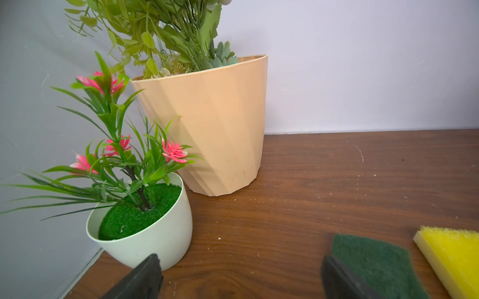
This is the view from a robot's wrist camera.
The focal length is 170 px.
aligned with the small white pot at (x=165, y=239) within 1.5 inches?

Nope

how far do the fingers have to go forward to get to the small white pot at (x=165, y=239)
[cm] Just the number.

5.7

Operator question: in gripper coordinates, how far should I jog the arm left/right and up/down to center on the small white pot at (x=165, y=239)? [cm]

left: 7.5 / down: 5.5

